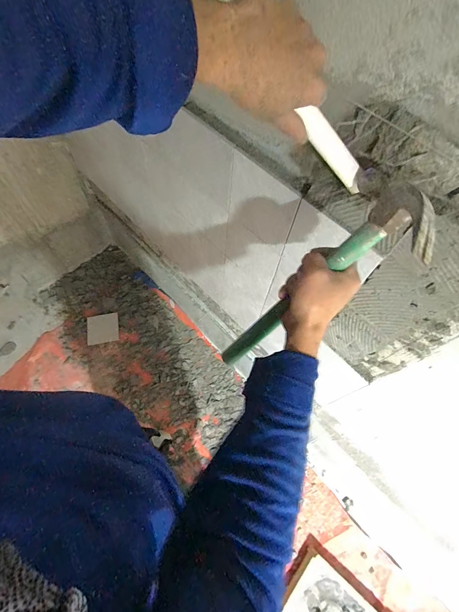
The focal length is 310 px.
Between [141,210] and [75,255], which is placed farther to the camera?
[75,255]

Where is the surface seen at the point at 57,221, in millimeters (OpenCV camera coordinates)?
(-803, -396, 1427)

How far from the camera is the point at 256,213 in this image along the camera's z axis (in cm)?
57.9

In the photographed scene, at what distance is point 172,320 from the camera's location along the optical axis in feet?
5.122

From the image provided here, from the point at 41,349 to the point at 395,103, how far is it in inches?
64.54

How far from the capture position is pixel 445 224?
0.346 m

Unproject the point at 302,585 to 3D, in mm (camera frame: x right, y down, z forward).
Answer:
(260, 995, 1089)

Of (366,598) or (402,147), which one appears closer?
(402,147)

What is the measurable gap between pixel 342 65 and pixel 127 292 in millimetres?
1445

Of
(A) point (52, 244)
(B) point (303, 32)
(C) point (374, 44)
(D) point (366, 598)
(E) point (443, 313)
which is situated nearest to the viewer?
(B) point (303, 32)

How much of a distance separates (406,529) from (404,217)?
1.390 metres

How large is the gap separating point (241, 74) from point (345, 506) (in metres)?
1.499

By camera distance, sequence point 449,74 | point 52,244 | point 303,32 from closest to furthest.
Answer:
1. point 303,32
2. point 449,74
3. point 52,244

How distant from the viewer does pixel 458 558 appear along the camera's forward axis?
1166mm

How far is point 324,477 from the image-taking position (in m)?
1.299

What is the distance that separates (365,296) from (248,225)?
0.265 meters

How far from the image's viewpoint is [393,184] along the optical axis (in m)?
0.319

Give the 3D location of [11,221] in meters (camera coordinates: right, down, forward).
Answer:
(-0.946, -0.365, 1.324)

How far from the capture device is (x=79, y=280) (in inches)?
65.19

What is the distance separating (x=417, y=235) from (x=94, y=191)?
140.1cm

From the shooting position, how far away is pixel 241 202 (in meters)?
0.587

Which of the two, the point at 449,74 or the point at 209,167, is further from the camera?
the point at 209,167

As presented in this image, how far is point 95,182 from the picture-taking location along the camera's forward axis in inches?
51.85
